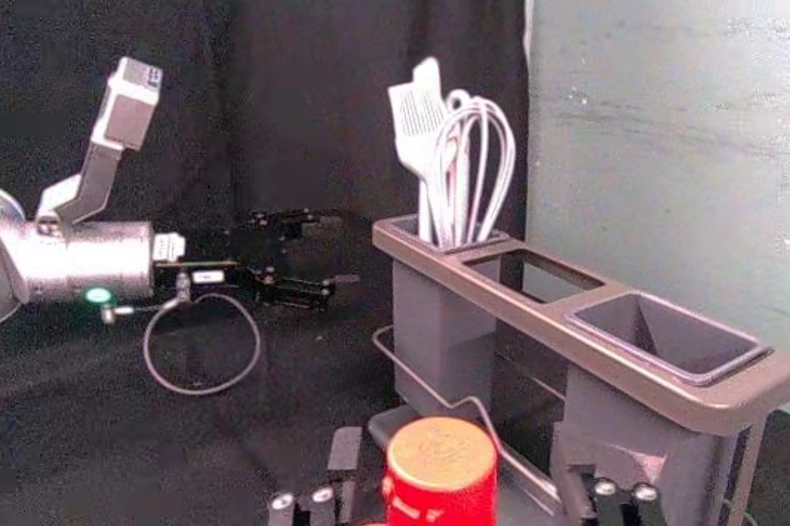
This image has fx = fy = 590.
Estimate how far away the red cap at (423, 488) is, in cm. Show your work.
Physical span ≈ 2.9 cm
Edge pixels: (384, 488), (497, 488)
Span in pixels = 497 - 384 = 113 px
Distance from the camera = focal length * physical span / span in pixels = 590 * 2.9 / 113 = 15.1 cm
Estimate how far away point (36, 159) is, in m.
0.73
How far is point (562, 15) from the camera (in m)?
0.89
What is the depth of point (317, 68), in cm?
86.8
